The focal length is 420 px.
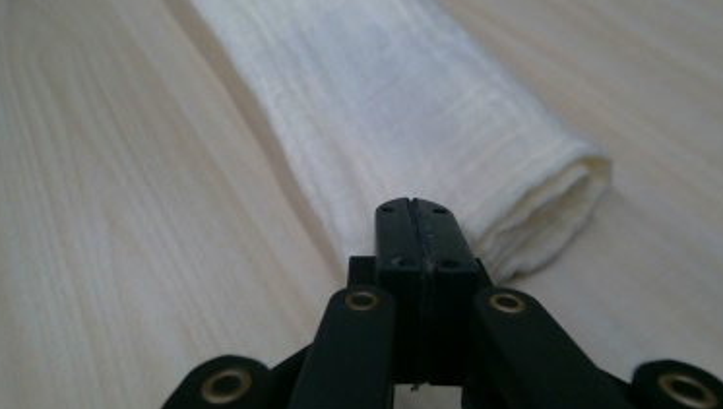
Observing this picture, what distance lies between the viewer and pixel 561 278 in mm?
115

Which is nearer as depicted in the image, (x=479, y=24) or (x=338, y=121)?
(x=338, y=121)

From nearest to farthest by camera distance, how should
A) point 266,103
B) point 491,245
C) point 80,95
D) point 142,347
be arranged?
point 491,245, point 142,347, point 266,103, point 80,95

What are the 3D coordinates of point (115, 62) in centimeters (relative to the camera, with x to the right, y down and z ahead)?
(-10.6, -6.1, 18.0)

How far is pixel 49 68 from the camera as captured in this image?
18.4cm

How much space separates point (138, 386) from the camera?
0.119m

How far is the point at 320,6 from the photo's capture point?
16.6cm

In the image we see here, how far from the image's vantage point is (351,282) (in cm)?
8.3

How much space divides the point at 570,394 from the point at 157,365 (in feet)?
0.368

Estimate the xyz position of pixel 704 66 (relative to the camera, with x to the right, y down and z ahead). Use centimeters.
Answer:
(12.0, -4.8, 14.4)

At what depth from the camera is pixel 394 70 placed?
0.143 m

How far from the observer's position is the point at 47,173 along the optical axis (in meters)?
0.158

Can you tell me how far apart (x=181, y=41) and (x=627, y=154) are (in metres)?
0.178

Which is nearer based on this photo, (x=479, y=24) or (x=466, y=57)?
(x=466, y=57)

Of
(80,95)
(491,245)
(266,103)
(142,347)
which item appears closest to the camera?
(491,245)

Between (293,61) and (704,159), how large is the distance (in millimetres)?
142

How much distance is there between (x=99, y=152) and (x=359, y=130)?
10.2 centimetres

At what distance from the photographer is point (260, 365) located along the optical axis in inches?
2.42

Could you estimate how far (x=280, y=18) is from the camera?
0.168 metres

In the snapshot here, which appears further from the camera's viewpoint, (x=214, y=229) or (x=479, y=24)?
(x=479, y=24)

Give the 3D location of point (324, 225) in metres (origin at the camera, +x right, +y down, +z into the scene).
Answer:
(-0.010, 0.006, 0.118)

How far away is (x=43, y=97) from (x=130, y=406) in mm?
135

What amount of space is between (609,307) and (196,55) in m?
0.176
